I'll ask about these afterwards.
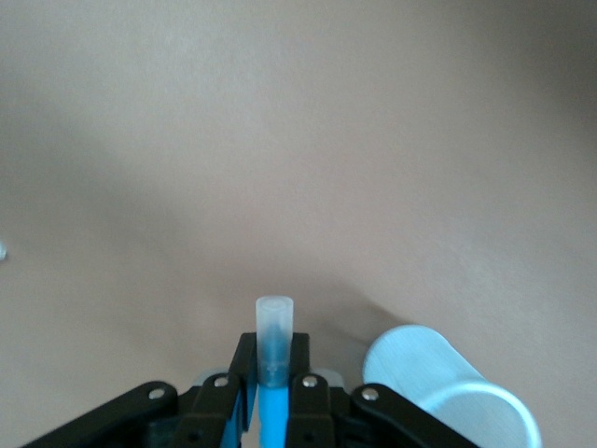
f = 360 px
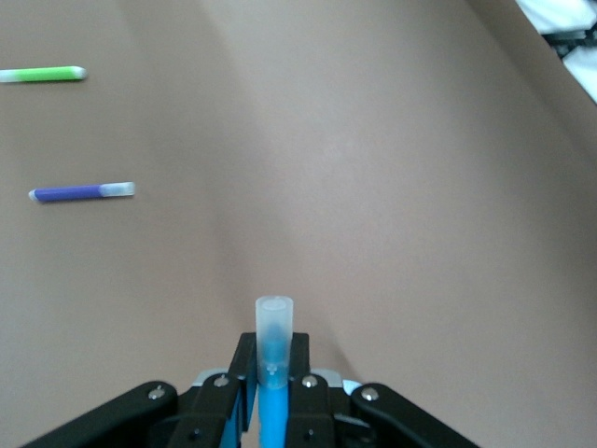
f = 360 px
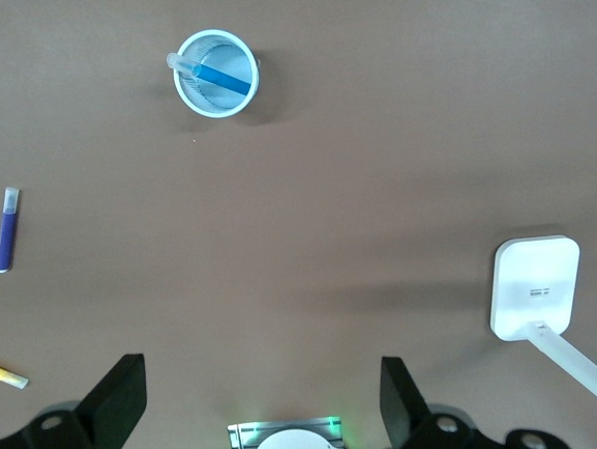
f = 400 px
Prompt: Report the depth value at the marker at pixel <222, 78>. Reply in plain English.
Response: From where the picture was taken, the marker at pixel <222, 78> is about 46.4 cm away.

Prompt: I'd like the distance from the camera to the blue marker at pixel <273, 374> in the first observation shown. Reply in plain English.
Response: The image puts the blue marker at pixel <273, 374> in the first observation shown at a depth of 14.4 cm.

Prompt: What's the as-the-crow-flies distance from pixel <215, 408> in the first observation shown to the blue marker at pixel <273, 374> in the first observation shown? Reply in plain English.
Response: From pixel <215, 408> in the first observation shown to the blue marker at pixel <273, 374> in the first observation shown it is 4.3 cm.

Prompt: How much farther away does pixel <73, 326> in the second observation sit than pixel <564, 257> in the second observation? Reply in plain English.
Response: The extra depth of pixel <73, 326> in the second observation over pixel <564, 257> in the second observation is 6.7 cm.

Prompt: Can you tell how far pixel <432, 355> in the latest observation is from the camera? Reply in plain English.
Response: From the look of it, pixel <432, 355> in the latest observation is 65.5 cm from the camera.

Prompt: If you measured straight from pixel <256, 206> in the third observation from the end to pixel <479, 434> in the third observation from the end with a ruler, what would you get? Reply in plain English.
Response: distance from pixel <256, 206> in the third observation from the end to pixel <479, 434> in the third observation from the end is roughly 22.1 cm

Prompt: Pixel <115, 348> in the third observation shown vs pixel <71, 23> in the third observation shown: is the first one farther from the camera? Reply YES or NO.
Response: YES

